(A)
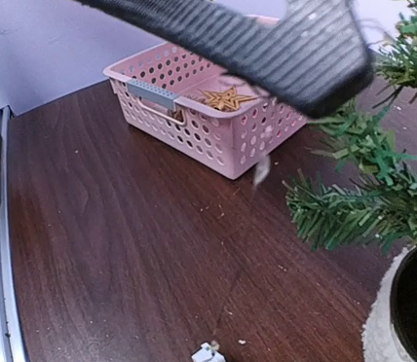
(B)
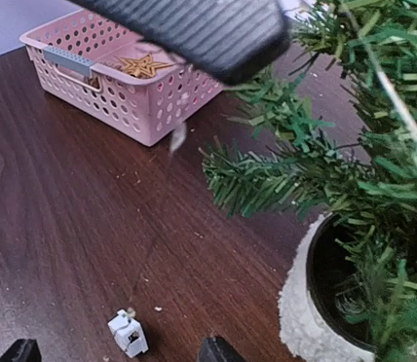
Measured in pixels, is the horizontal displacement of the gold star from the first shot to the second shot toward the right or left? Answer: Left
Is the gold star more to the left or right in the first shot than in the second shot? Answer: Right
